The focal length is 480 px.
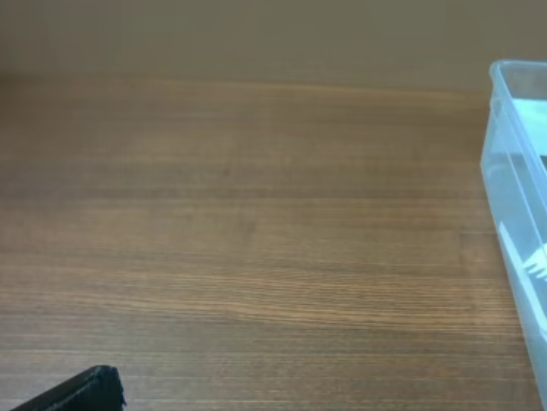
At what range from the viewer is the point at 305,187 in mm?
426

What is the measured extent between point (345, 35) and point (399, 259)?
328 mm

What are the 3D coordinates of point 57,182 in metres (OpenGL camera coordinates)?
(-0.186, 0.019, -0.454)

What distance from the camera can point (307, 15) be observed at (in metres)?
0.561

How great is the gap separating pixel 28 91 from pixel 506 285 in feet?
1.883

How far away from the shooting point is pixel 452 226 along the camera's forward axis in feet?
1.207

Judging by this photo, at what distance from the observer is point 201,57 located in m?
0.616

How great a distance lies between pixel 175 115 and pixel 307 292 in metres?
0.305

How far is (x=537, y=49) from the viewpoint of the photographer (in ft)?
1.743

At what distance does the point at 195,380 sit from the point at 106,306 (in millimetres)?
89

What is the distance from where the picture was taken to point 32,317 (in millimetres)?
325

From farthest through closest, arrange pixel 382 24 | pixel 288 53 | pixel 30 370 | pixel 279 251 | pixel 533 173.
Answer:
pixel 288 53, pixel 382 24, pixel 279 251, pixel 30 370, pixel 533 173

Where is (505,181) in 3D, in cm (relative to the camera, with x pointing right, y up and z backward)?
(17.1, 1.8, -33.1)

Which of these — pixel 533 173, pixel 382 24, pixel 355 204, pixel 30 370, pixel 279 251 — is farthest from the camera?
pixel 382 24

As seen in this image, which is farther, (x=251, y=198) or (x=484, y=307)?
(x=251, y=198)

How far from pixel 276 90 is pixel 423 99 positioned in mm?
180

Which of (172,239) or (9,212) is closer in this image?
(172,239)

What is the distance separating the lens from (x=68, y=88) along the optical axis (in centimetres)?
61.9

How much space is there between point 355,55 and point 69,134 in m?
0.328

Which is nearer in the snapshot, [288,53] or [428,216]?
[428,216]

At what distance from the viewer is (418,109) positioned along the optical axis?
1.774 feet

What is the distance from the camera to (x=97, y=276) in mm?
352

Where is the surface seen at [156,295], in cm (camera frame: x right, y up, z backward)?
(-7.6, -6.0, -33.3)
